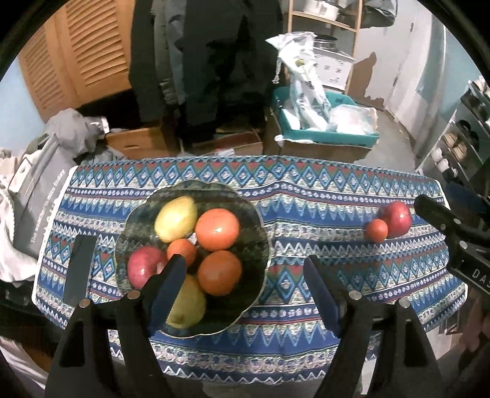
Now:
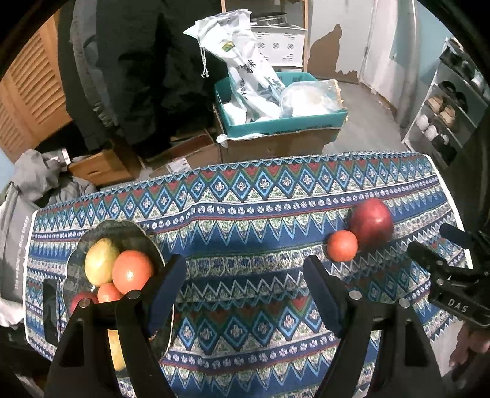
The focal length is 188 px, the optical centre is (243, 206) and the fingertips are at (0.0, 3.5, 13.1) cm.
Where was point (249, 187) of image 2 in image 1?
[314, 178]
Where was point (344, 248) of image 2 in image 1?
[380, 230]
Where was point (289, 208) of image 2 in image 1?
[341, 199]
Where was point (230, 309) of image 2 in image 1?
[303, 265]
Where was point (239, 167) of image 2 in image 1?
[307, 161]
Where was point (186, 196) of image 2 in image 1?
[266, 175]
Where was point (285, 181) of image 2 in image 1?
[339, 179]
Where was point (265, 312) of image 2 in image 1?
[326, 271]
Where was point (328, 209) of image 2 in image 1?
[366, 205]
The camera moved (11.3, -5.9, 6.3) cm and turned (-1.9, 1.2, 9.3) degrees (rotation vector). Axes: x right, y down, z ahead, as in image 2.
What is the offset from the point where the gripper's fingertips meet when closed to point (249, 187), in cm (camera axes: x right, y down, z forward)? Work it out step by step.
In image 1: (314, 178)
Lens distortion: too large to triangulate
Depth by eye ~ 28.8 cm
Right of the camera = (x - centre x) * depth / focal length = (249 - 243) * 28.8 / 188 = 0.9 cm
Down from the camera = (y - centre y) * depth / focal length = (187 - 206) * 28.8 / 188 = -2.9 cm
From the fingertips = (right, down, depth) - fingertips = (0.9, -2.9, 28.8) - (0.0, 3.5, 13.1) = (0.9, -6.4, 15.7) cm
Between the fingers? no
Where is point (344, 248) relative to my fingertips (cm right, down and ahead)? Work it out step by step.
In image 1: (380, 230)
Lens distortion: too large to triangulate
Depth by eye ~ 21.6 cm
Right of the camera ~ 13.1 cm
Down from the camera ~ 5.4 cm
From the fingertips = (right, down, depth) - fingertips = (13.1, 5.4, 21.6) - (0.0, 3.5, 13.1) = (13.1, 1.9, 8.5) cm
Between the fingers? no
